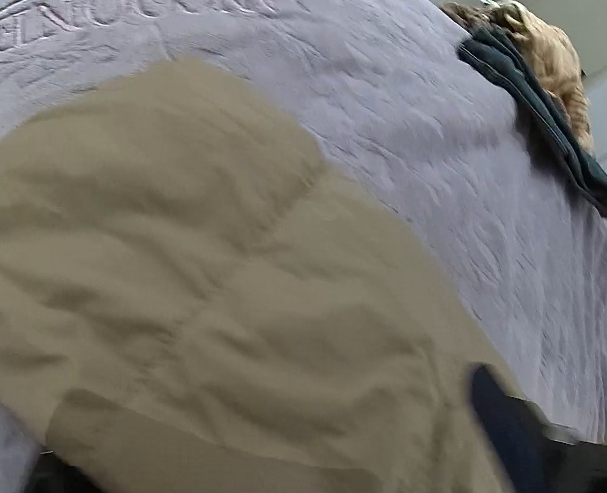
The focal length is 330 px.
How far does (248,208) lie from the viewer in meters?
0.115

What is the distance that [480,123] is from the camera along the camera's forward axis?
0.285 m

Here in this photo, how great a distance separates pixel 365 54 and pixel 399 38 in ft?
0.282

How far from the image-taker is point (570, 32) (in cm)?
119.7

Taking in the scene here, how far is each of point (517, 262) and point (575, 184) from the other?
1.342ft

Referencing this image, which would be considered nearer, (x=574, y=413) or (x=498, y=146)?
(x=574, y=413)

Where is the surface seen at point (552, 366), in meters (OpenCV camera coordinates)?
(0.208, 0.098, 0.208)

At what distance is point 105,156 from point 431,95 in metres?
0.231

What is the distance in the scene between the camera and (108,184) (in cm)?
9.0

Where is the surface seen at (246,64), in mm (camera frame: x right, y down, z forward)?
(-29, -85, 137)

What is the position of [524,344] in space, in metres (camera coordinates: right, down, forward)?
(0.154, 0.067, 0.187)

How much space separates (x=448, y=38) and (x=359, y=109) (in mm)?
333

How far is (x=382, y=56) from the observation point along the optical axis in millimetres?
209

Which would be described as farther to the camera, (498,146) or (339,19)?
(498,146)

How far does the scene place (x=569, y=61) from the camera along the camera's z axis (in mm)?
472

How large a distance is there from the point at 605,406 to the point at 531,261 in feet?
1.227

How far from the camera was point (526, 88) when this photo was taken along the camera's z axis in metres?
0.406

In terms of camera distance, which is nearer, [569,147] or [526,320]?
[526,320]

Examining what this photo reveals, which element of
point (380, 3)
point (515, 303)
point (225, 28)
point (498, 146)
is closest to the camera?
point (225, 28)

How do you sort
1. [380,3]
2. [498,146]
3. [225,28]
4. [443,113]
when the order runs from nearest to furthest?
[225,28] < [443,113] < [380,3] < [498,146]

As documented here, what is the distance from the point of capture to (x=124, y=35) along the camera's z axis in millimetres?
108

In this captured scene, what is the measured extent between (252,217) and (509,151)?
364mm

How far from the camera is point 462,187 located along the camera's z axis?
208mm
